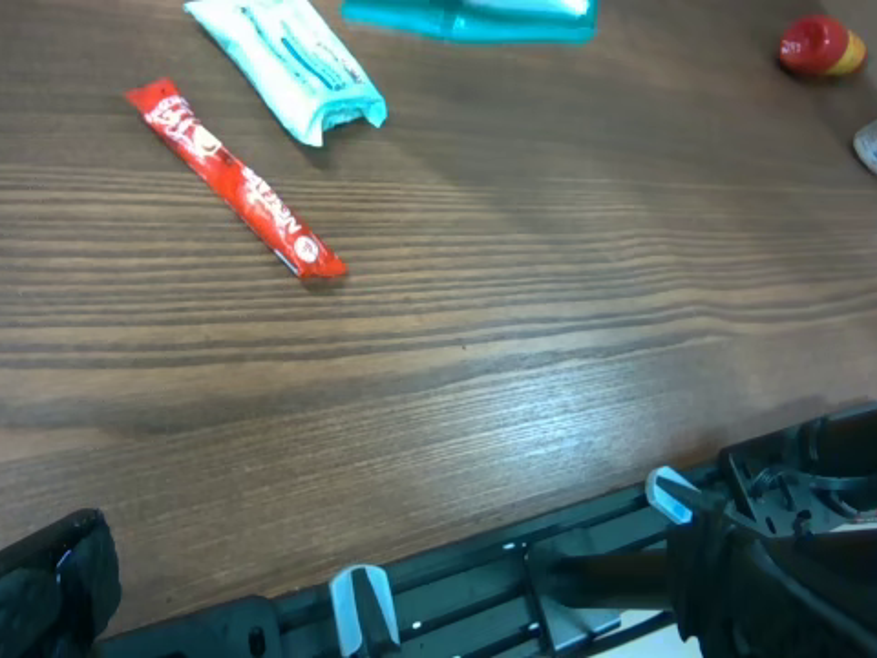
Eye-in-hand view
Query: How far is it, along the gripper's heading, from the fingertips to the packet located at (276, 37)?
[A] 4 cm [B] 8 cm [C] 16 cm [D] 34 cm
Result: D
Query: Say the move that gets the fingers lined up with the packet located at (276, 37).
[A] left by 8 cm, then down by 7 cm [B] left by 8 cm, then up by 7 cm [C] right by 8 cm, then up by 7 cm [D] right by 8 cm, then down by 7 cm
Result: B
